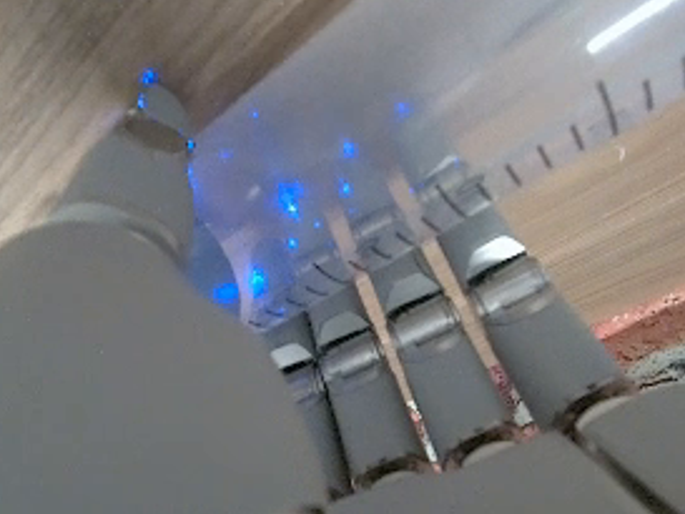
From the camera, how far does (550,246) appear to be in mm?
289

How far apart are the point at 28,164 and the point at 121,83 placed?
0.036 m

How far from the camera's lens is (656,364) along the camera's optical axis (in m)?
0.406

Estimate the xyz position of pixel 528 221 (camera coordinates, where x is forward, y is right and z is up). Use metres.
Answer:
(0.257, 0.082, 0.013)

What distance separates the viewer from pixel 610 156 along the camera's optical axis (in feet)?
0.757

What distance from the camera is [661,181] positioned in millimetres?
262

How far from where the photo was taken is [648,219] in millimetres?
293

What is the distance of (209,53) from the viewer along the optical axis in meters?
0.136

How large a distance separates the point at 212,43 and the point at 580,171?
16.1 centimetres

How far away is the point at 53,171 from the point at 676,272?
0.379 metres

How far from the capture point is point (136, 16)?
12.4 cm

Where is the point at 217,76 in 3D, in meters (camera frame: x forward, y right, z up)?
(0.142, -0.031, 0.040)

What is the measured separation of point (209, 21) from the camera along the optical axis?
0.426 ft

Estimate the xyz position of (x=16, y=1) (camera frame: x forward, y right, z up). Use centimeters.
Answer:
(11.3, -6.5, 4.6)

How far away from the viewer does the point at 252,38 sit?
0.136 meters
